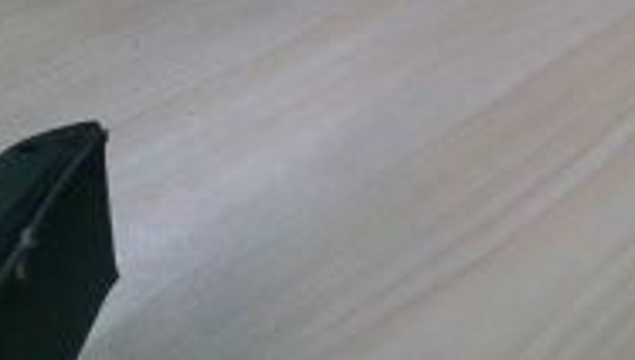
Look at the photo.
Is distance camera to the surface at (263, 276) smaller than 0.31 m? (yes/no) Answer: Yes
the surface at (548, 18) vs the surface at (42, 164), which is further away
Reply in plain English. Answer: Farther: the surface at (548, 18)
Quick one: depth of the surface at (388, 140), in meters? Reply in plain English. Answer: About 0.166 m.
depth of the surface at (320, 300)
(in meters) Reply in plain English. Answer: It's about 0.147 m away.
